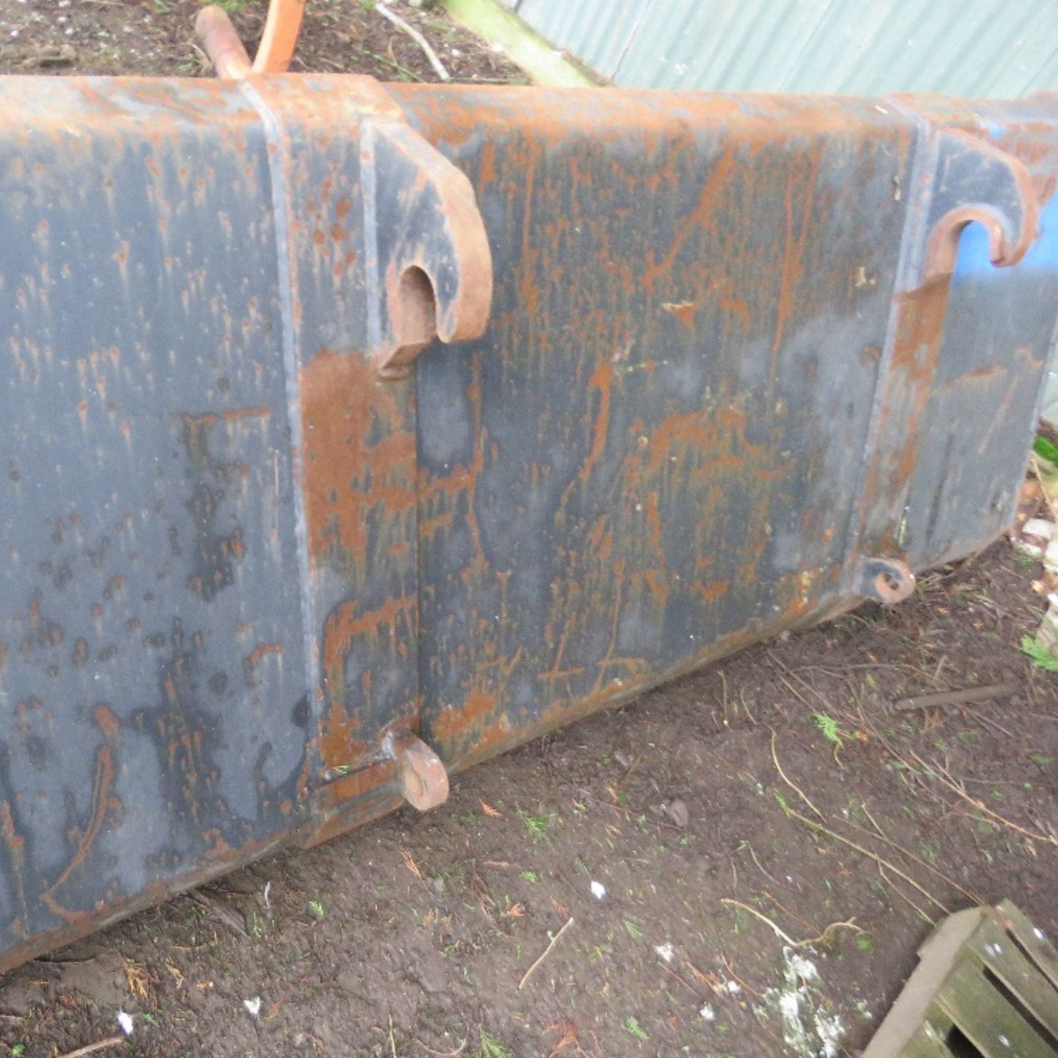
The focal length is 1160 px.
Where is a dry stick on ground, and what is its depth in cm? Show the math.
Position in the image: (868, 855)
Endpoints: (783, 806), (948, 909)
Apparent size = sqrt((948 - 783)**2 + (909 - 806)**2) = 195 px
Real size ~ 25.0 cm
Depth = focal length * real size / apparent size = 1160 * 25.0 / 195 = 148.7 cm
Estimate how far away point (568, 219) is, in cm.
117.0
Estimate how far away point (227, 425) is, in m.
1.027
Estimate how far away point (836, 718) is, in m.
1.676
